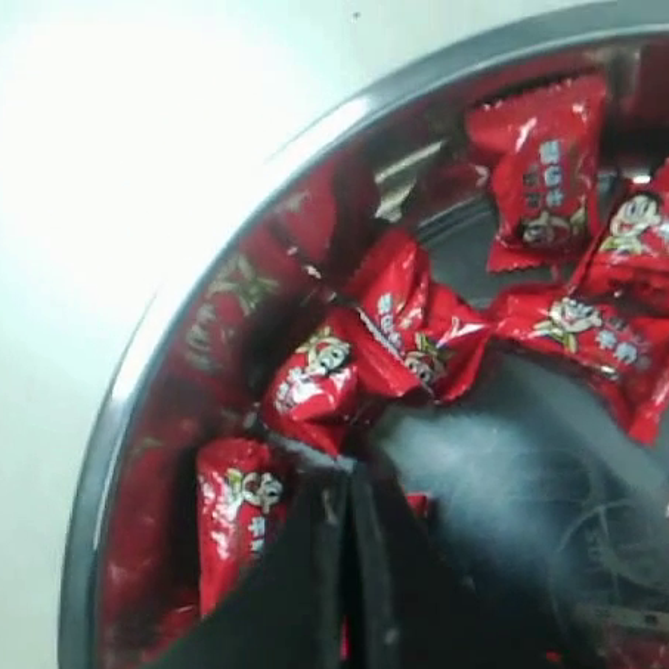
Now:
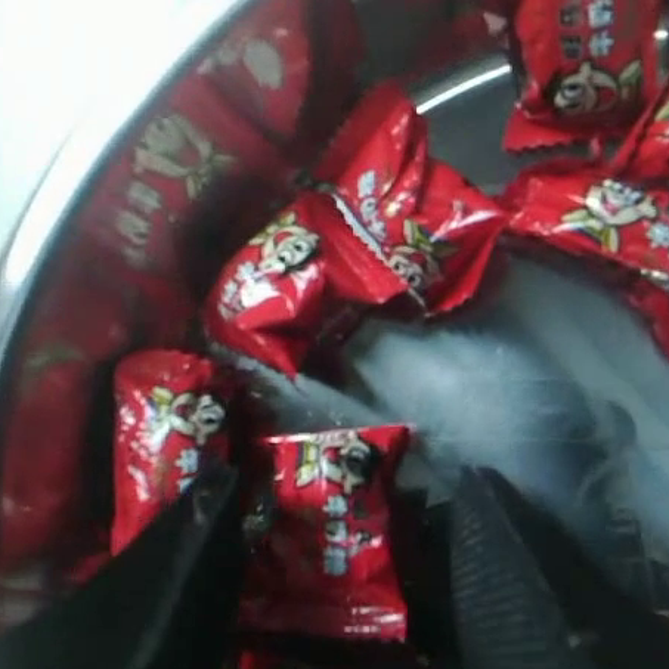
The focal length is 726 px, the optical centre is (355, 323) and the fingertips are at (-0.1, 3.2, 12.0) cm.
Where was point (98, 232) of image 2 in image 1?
[179, 347]
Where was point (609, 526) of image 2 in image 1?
[586, 566]
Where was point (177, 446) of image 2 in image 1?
[249, 514]
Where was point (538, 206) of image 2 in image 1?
[515, 317]
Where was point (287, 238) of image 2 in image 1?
[326, 347]
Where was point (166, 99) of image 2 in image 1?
[236, 247]
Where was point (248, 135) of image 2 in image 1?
[292, 266]
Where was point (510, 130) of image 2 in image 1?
[492, 257]
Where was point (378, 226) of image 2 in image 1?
[395, 336]
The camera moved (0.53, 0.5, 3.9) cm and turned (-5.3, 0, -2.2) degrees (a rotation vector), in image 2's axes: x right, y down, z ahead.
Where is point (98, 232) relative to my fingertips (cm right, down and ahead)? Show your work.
Same point in image 1: (179, 347)
Lens distortion: small
Without the rotation = (179, 347) rotated by (5.3, 0, 2.2) degrees = (179, 273)
Disparity in x = 179 - 98 = 81 px
Pixels from centre = 179 - 355 = -176 px
Depth = (focal length × move right - pixels from centre × move ahead) / disparity = (726 × 0.53 - (-176) × 3.9) / 81 = (384.78 - (-686.4)) / 81 = 1071.18 / 81 = 13.2 cm
Right of the camera = (x - centre x) × depth / focal length = (98 - 355) × 13.2 / 726 = -4.7 cm
Down from the camera = (y - centre y) × depth / focal length = (232 - 323) × 13.2 / 726 = -1.7 cm
Offset = (right, down, depth) - fingertips = (-4.7, -1.7, 13.2) - (-0.1, 3.2, 12.0) = (-4.6, -4.9, 1.2) cm
Between the fingers? no
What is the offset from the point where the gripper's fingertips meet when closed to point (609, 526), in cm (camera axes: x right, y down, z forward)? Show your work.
Same point in image 1: (586, 566)
Lens distortion: small
Without the rotation = (586, 566) rotated by (5.3, 0, 2.2) degrees = (572, 502)
Disparity in x = 572 - 609 = -37 px
Pixels from centre = 572 - 355 = 217 px
Depth = (focal length × move right - pixels from centre × move ahead) / disparity = (726 × 0.53 - 217 × 3.9) / (-37) = (384.78 - 846.3) / (-37) = -461.52 / (-37) = 12.5 cm
Right of the camera = (x - centre x) × depth / focal length = (609 - 355) × 12.5 / 726 = 4.4 cm
Down from the camera = (y - centre y) × depth / focal length = (526 - 323) × 12.5 / 726 = 3.5 cm
Offset = (right, down, depth) - fingertips = (4.4, 3.5, 12.5) - (-0.1, 3.2, 12.0) = (4.5, 0.3, 0.5) cm
Between the fingers? maybe
